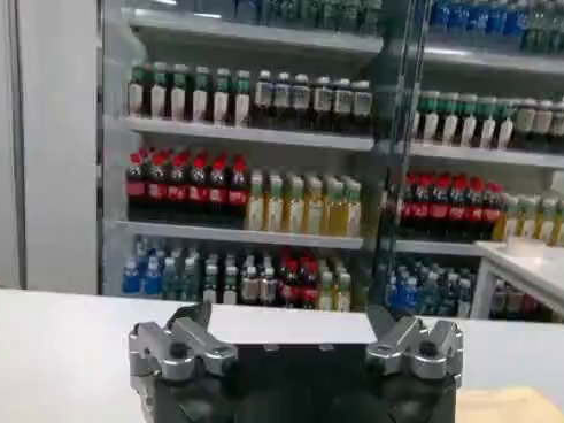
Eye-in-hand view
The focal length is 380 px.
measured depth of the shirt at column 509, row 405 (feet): 1.4
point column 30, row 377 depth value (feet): 1.3
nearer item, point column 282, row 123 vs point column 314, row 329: point column 314, row 329
